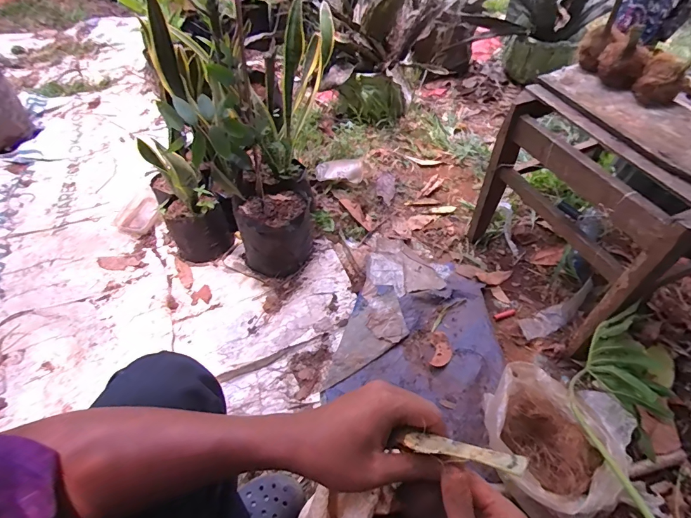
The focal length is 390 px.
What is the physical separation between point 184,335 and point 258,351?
0.218 m

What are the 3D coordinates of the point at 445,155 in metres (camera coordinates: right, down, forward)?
(0.375, -0.389, 1.472)

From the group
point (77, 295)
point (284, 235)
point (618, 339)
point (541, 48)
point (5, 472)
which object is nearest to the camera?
point (5, 472)

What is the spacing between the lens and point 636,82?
0.769 meters

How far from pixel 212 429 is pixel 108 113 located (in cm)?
221.2

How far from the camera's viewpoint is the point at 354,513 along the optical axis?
62.1cm

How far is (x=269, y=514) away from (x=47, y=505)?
49.6 centimetres

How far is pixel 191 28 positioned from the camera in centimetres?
184.2

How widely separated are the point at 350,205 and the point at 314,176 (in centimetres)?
21.0

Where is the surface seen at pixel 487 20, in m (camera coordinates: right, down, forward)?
(0.608, -1.024, 1.682)

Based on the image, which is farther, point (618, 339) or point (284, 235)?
point (284, 235)

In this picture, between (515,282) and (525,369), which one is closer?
(525,369)

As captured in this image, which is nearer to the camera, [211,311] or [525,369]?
[525,369]

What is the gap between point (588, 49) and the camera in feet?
2.785

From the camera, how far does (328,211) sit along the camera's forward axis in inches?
50.16

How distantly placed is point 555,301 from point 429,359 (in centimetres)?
38.4

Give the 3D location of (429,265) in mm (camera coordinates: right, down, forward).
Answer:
(242, 17, 1129)

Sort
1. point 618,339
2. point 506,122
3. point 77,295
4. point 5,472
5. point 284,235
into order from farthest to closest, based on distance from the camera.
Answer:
1. point 77,295
2. point 284,235
3. point 506,122
4. point 618,339
5. point 5,472

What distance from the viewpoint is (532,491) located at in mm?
631

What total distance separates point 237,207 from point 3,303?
0.730 meters

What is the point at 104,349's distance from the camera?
3.298 ft

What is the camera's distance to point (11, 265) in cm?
123.3

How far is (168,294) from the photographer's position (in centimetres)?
108.2
